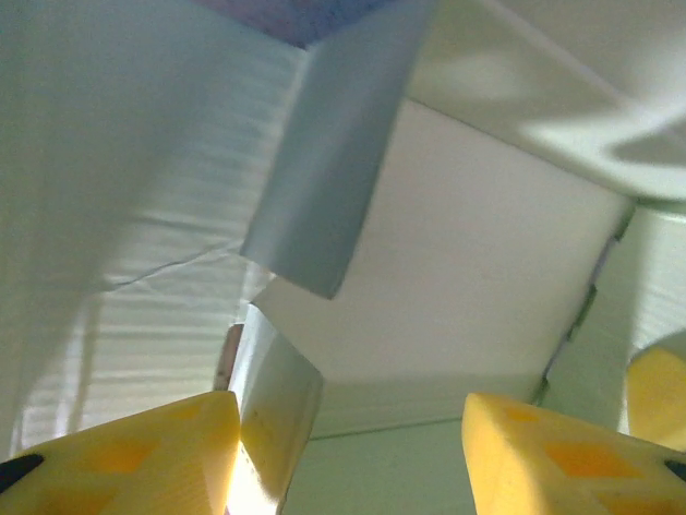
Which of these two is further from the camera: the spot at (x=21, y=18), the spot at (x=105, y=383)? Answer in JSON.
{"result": "spot at (x=105, y=383)"}
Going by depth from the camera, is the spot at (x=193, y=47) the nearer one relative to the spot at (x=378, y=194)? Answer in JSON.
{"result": true}
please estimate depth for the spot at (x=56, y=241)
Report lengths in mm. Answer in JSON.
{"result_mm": 81}
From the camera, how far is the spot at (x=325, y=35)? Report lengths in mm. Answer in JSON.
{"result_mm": 93}
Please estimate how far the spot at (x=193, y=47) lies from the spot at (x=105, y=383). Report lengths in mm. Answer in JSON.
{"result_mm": 74}
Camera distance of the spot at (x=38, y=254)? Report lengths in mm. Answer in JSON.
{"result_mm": 80}
